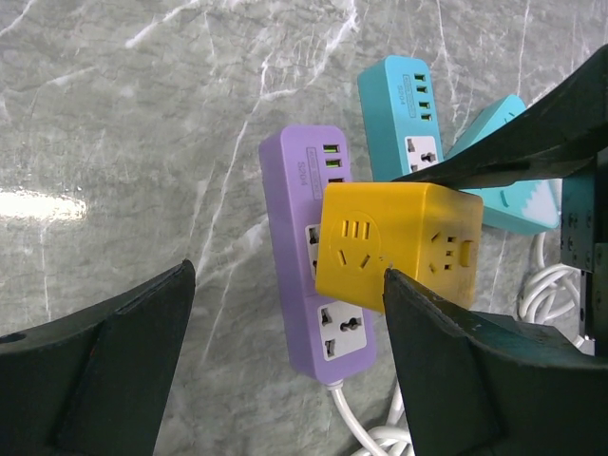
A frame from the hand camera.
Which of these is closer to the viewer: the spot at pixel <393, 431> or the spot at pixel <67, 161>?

the spot at pixel <67, 161>

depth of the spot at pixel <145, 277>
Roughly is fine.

20 centimeters

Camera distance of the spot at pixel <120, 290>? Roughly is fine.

20 centimeters

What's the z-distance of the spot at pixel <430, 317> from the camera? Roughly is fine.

9 centimeters

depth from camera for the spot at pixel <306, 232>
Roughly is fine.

22 centimeters

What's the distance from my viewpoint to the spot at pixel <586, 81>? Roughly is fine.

10 centimeters

